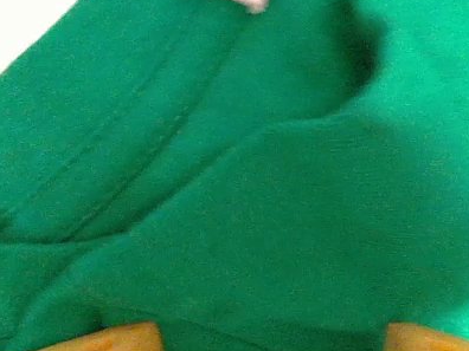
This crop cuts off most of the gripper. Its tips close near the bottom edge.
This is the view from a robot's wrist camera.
* **fingertip-to-neckline at column 122, row 125 distance (inches):** 2.0
